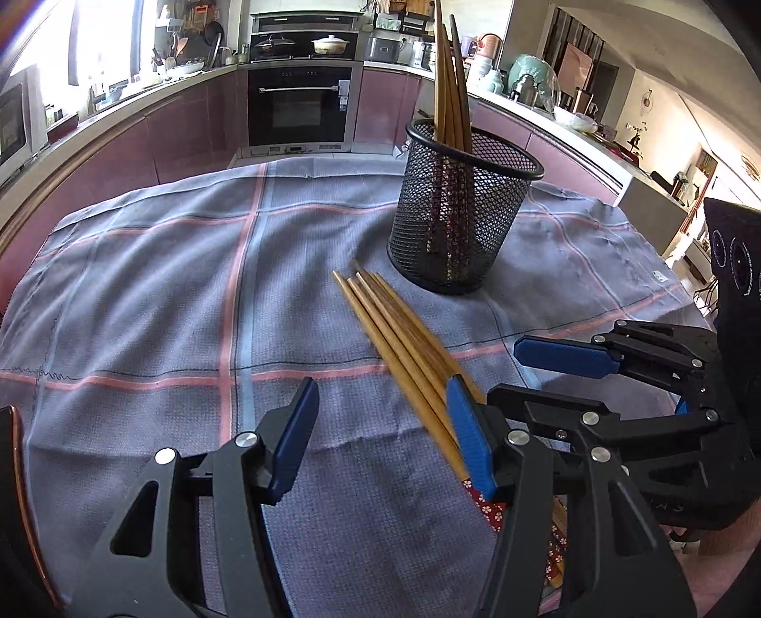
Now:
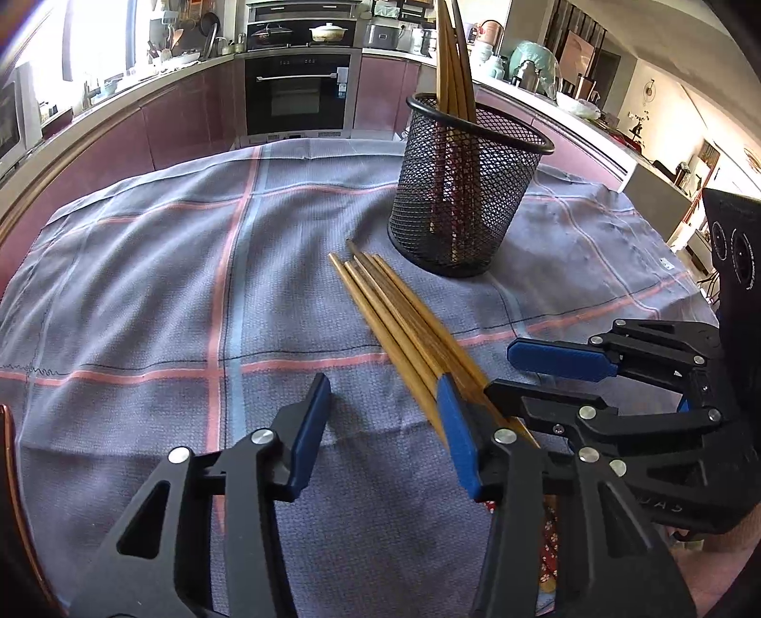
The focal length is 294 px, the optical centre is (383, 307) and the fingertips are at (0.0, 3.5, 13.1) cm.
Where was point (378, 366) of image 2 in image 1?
[378, 377]
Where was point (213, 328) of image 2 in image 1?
[224, 340]
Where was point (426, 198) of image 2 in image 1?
[424, 218]
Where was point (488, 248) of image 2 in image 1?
[481, 267]
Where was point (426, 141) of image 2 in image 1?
[424, 165]
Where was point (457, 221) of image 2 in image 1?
[452, 242]
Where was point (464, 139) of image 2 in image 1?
[460, 162]
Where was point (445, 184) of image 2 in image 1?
[442, 205]
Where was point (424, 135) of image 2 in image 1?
[423, 162]
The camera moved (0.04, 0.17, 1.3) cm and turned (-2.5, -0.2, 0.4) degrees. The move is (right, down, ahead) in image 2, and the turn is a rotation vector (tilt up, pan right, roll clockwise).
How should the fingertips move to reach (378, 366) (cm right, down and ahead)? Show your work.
In image 1: (378, 377)
Lens distortion: small
Without the rotation = (378, 377) rotated by (2.5, 0.2, -0.4) degrees = (380, 364)
Disparity in x = 380 - 378 = 2 px, too small to triangulate
Depth ≈ 13.7 cm
Right of the camera = (x - centre x) · depth / focal length = (378 - 383) · 13.7 / 294 = -0.2 cm
Down from the camera = (y - centre y) · depth / focal length = (366 - 307) · 13.7 / 294 = 2.7 cm
Offset = (right, down, depth) - fingertips = (-0.2, 2.7, 13.7) - (0.0, 3.5, 13.1) = (-0.2, -0.8, 0.6) cm
Is that point where the fingertips would close? maybe
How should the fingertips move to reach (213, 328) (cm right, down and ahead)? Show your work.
In image 1: (224, 340)
Lens distortion: too large to triangulate
Depth ≈ 13.2 cm
Right of the camera ≈ -8.7 cm
Down from the camera ≈ 1.1 cm
Offset = (right, down, depth) - fingertips = (-8.7, 1.1, 13.2) - (0.0, 3.5, 13.1) = (-8.7, -2.4, 0.1) cm
Is that point where the fingertips would close? no
